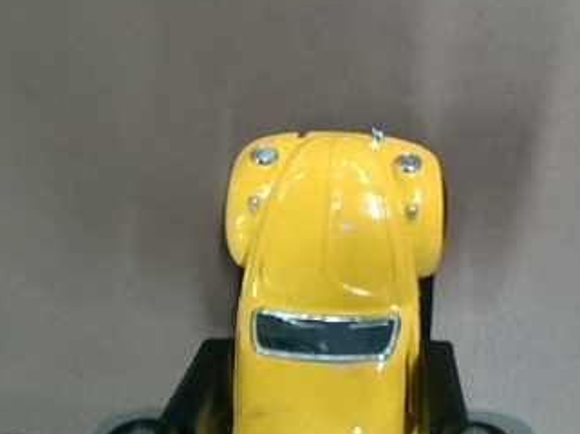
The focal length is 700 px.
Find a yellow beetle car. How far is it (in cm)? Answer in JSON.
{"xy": [333, 217], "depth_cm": 14.5}
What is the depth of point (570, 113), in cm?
16.4
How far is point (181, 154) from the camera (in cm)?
16.5
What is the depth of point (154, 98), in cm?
16.3
